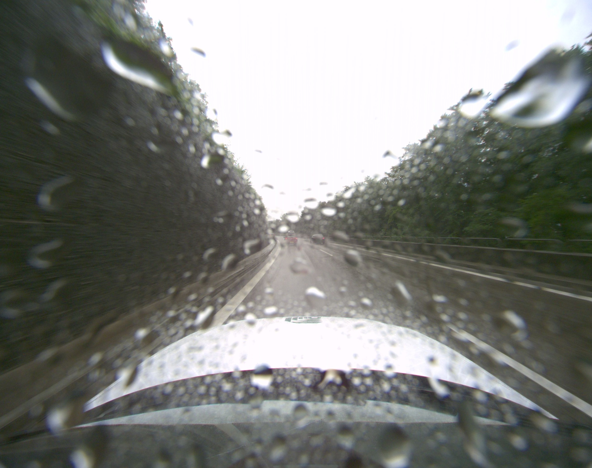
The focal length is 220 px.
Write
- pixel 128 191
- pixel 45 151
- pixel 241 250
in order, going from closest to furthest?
1. pixel 45 151
2. pixel 128 191
3. pixel 241 250

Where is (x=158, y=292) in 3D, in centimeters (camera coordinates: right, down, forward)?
(-308, 128, 481)

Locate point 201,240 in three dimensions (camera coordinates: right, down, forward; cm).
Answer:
(-333, 27, 746)

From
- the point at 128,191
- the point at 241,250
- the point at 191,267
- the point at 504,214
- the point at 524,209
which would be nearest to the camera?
the point at 128,191

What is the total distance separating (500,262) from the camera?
8.85 meters

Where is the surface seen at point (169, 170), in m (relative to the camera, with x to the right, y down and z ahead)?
(-3.96, -1.86, 6.70)

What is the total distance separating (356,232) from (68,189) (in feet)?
175

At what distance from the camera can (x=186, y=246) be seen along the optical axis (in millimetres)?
6423

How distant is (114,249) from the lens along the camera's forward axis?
12.8 ft

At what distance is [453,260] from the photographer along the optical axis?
1074 centimetres

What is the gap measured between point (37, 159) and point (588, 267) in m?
12.3

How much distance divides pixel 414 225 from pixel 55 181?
104 ft

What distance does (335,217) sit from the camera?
73.1 metres

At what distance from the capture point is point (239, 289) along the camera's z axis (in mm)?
6171

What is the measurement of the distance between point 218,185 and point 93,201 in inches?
302

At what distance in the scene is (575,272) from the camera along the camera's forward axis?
6.45m

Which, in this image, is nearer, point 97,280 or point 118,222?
point 97,280

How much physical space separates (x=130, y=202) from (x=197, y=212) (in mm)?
3208

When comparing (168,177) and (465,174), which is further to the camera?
(465,174)

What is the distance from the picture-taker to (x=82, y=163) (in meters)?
3.78

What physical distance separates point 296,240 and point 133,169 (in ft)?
79.6

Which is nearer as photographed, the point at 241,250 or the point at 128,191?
the point at 128,191

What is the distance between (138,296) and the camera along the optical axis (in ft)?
13.8
